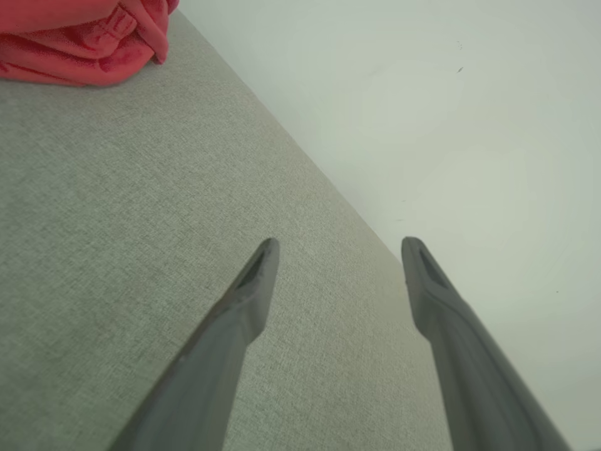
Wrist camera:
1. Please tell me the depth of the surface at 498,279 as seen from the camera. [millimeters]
Approximately 666 mm.
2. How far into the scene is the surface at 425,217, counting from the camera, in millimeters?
Its depth is about 632 mm.
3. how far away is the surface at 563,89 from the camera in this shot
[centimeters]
46.1 cm from the camera.
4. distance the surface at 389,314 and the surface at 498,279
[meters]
Straight line: 0.482 m.
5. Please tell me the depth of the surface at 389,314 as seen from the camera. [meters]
I'd say 0.353 m.
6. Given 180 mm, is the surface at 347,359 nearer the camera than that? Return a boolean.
False
